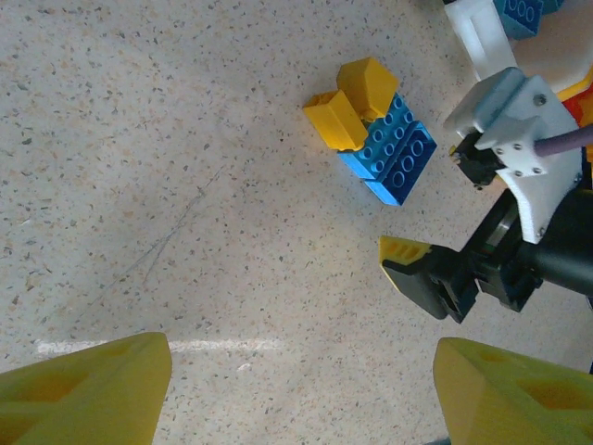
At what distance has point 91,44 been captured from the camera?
0.186 metres

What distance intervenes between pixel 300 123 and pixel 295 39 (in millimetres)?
56

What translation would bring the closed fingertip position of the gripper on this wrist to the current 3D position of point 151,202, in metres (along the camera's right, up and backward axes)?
(-0.088, 0.046, -0.121)

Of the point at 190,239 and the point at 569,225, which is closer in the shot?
the point at 569,225

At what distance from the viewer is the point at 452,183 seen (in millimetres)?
361

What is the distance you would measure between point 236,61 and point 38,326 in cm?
19.1

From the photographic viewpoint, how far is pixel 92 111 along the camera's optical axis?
0.191 metres

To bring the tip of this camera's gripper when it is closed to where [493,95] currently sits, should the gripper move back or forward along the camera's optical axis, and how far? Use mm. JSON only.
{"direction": "forward", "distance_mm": 75}

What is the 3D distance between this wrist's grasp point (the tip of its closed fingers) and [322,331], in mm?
218

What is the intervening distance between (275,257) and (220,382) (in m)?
0.098

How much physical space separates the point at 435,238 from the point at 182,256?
25.0 cm

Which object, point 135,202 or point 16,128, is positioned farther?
point 135,202

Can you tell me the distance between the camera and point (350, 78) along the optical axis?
10.10 inches

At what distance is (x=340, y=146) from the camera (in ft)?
0.856

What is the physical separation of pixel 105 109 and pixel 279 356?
0.686 feet

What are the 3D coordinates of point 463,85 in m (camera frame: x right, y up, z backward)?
(0.161, 0.131, -0.345)

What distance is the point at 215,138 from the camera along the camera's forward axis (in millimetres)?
228

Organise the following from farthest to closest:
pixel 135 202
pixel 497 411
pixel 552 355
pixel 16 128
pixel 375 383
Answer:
pixel 552 355 → pixel 375 383 → pixel 135 202 → pixel 16 128 → pixel 497 411

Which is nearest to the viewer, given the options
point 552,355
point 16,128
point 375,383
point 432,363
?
point 16,128

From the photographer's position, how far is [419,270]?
214 millimetres

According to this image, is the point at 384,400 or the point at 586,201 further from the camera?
the point at 384,400

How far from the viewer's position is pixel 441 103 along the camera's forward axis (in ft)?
1.092

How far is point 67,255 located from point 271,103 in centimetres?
15.5

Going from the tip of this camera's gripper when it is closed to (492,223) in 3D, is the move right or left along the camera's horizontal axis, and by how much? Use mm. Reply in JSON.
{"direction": "right", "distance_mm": 110}

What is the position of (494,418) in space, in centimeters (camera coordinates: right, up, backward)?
(3.6, -3.6, -6.6)

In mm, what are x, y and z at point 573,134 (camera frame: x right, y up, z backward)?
(115, 36, -148)

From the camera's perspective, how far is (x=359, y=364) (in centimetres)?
33.3
